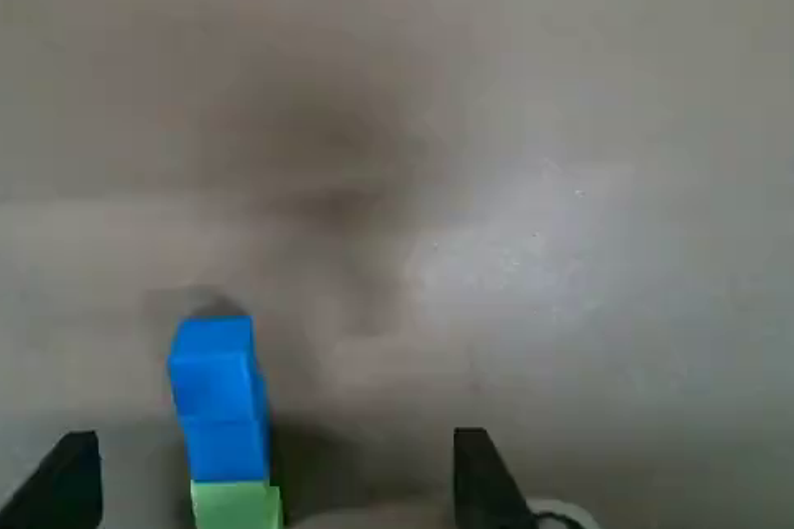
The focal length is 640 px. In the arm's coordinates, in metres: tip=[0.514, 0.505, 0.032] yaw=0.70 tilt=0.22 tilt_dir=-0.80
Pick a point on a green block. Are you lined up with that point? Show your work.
Green block: at (234, 513)
Where the gripper would land: (285, 382)
Gap right in the image: about -0.014 m
Gap up in the image: about -0.025 m
Image right, in the arm's axes = (cos(yaw), sin(yaw)) = (cos(0.70), sin(0.70)) = (0.765, 0.644)
Image up, in the arm's axes = (-sin(yaw), cos(yaw)) = (-0.644, 0.765)
Move = gap right * image right + gap up * image up = -0.014 * (0.765, 0.644) + (-0.025) * (-0.644, 0.765) = (0.005, -0.028) m
Target = tip + move = (0.514, 0.505) + (0.005, -0.028) = (0.519, 0.477) m
Length of the move = sqrt(0.005^2 + (-0.028)^2) = 0.028 m
Lined up (within 0.02 m)? 0.028 >= 0.02, so no
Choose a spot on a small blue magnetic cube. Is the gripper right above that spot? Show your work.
Small blue magnetic cube: at (214, 375)
Where the gripper would land: (285, 382)
Gap right in the image: about -0.016 m
Gap up in the image: about 0.019 m
Image right, in the arm's axes = (cos(yaw), sin(yaw)) = (cos(0.70), sin(0.70)) = (0.765, 0.644)
Image up, in the arm's axes = (-sin(yaw), cos(yaw)) = (-0.644, 0.765)
Move = gap right * image right + gap up * image up = -0.016 * (0.765, 0.644) + 0.019 * (-0.644, 0.765) = (-0.024, 0.004) m
Target = tip + move = (0.514, 0.505) + (-0.024, 0.004) = (0.490, 0.509) m
Length of the move = sqrt((-0.024)^2 + 0.004^2) = 0.024 m
Lined up (within 0.02 m)? 0.024 >= 0.02, so no
